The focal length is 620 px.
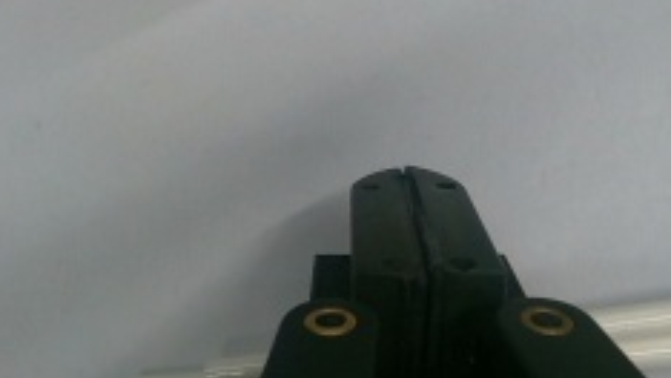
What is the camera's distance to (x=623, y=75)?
13.0 centimetres

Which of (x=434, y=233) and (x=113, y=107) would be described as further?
(x=113, y=107)

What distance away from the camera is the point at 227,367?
0.098 m

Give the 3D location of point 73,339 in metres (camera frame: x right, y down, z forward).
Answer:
(-0.047, 0.027, 0.114)

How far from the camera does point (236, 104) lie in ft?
0.429

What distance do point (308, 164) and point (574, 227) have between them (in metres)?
0.053

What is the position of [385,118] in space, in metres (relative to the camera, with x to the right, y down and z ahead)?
(0.010, -0.015, 0.128)

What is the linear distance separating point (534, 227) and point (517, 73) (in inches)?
1.36

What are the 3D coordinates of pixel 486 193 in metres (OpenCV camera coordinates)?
(0.029, 0.001, 0.121)

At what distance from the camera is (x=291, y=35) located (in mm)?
137

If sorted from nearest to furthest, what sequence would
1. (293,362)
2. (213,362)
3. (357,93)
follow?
1. (293,362)
2. (213,362)
3. (357,93)

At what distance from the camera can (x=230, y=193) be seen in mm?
123

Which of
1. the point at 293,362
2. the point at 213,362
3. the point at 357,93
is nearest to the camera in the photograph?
the point at 293,362

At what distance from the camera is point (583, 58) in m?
0.132

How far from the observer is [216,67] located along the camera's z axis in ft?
0.441

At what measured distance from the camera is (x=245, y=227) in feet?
0.395

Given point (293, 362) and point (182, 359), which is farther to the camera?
point (182, 359)

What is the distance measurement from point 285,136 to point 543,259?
0.056 m

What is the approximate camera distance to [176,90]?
133 millimetres

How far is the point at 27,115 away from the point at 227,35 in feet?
0.149

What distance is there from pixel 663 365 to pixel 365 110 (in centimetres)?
7.1

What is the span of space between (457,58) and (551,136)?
0.085 feet
